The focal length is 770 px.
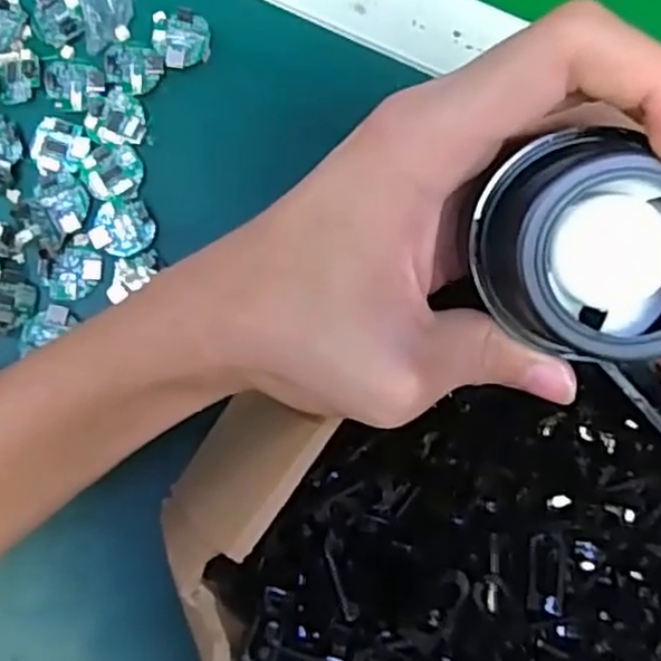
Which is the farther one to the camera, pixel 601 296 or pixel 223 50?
pixel 223 50

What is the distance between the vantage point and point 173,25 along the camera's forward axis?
30.6 centimetres

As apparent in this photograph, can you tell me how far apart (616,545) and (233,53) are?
238 millimetres

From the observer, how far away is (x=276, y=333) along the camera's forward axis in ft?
0.645

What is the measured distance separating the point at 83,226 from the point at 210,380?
0.397 feet

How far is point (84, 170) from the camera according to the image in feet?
0.963

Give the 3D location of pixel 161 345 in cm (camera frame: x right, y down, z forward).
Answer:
(-4.5, 0.4, 20.4)

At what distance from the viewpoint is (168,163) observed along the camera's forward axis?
1.008ft

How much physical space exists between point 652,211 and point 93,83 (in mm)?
218

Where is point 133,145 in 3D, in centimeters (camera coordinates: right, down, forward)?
(-8.0, -7.5, 30.1)

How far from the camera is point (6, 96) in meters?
0.295

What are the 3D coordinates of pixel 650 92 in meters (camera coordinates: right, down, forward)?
(0.065, -0.049, 0.162)

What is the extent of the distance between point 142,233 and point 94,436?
105 mm

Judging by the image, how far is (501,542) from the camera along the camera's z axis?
27.8 cm

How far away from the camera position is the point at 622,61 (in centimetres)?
16.0

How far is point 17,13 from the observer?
301mm

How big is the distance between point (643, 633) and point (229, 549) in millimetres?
144

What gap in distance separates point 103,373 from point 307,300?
60mm

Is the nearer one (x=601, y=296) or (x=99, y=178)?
(x=601, y=296)

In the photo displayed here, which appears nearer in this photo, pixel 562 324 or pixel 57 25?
pixel 562 324

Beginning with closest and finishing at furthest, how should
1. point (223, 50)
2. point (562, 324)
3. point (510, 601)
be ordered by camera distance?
point (562, 324) → point (510, 601) → point (223, 50)

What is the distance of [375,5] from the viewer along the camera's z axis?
32.3cm

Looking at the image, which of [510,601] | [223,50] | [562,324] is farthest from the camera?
[223,50]
